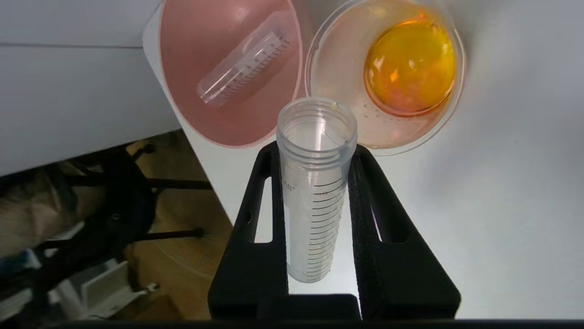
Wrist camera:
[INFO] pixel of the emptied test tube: (315, 191)
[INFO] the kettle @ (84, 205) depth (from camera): no kettle in this image
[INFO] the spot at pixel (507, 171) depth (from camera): 221 millimeters
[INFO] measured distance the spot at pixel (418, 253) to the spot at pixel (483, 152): 194 millimeters
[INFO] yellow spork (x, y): not in the image
